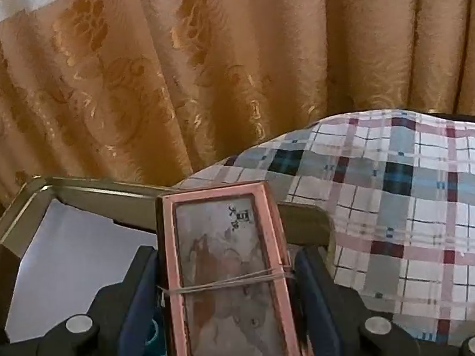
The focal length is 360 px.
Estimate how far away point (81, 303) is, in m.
0.193
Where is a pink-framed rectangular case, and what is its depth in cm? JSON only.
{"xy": [232, 341], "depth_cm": 9.4}
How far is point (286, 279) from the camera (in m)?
0.106
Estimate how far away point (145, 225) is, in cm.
22.3
